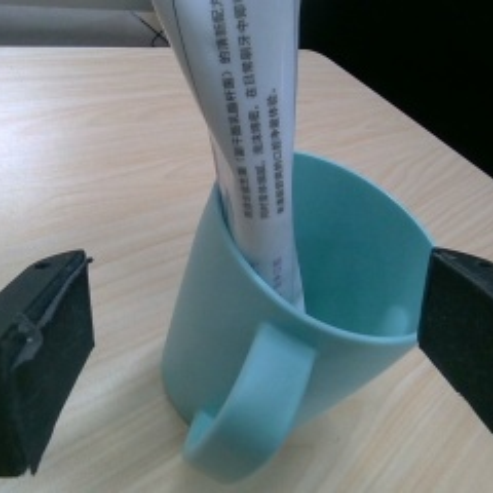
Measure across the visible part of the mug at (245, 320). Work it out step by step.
Real size ≈ 12.1 cm
Endpoints: (164, 385), (397, 202)
Size in pixels = √((397 - 164)² + (385 - 202)²) = 296 px
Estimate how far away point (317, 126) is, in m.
0.448
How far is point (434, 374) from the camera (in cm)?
26.0
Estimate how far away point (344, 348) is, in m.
0.119
